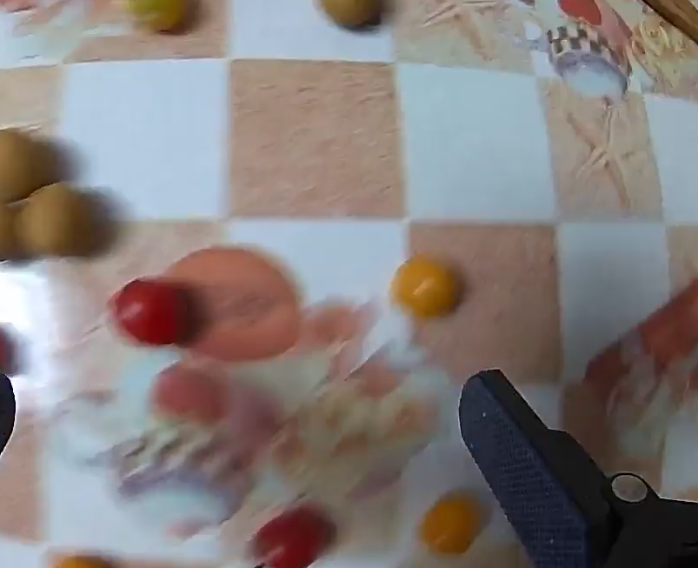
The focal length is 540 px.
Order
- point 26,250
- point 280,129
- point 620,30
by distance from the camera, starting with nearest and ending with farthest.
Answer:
point 26,250 → point 280,129 → point 620,30

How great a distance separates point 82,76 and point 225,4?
2.44 inches

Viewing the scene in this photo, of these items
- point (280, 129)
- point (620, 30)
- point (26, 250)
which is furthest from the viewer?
point (620, 30)

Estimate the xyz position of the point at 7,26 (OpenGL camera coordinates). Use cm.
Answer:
(-13.0, 10.0, -16.0)

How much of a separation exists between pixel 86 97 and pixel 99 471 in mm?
124

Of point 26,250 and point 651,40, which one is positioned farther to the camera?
point 651,40

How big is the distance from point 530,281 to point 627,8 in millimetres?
175

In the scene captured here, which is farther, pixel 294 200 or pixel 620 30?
pixel 620 30

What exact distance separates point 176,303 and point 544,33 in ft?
0.632

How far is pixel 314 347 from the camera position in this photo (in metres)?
0.160

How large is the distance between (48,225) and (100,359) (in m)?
0.044

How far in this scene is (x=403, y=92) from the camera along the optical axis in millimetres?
187

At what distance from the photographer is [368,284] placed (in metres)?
0.168

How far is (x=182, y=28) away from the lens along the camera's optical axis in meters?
0.175

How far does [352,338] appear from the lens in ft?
0.536

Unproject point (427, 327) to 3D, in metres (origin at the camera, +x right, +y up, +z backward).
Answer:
(0.025, -0.014, -0.169)

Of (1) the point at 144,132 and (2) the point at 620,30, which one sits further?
(2) the point at 620,30

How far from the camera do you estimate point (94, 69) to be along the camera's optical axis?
0.538ft

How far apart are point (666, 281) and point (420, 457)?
12.6 centimetres

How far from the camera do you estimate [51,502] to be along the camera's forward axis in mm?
132

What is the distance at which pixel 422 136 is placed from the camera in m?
0.185

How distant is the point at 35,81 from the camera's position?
0.158 metres

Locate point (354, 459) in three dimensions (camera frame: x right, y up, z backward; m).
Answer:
(0.003, -0.052, -0.156)
